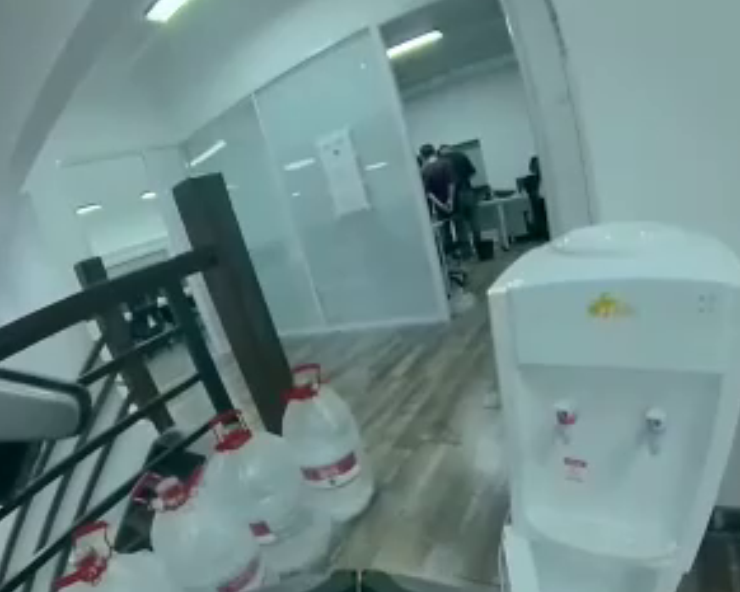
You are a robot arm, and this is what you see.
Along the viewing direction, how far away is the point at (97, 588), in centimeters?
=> I'd say 53.8 centimeters.
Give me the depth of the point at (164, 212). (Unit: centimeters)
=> That's 366.3 centimeters.
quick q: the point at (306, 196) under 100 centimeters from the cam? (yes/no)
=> No
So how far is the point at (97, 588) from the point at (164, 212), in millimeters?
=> The distance is about 3764 millimeters.
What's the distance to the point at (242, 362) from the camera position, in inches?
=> 59.9 inches.
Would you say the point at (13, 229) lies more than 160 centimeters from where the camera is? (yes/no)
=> Yes
